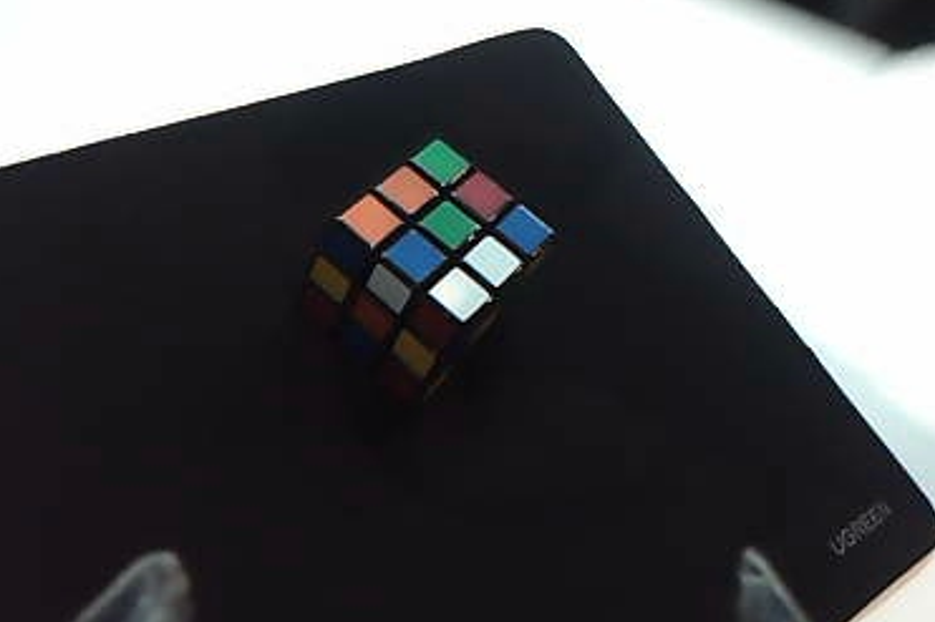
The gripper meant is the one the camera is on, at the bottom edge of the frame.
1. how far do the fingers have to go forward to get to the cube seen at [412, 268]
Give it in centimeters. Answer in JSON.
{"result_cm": 24.0}
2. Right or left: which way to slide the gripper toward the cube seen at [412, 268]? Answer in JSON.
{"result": "left"}
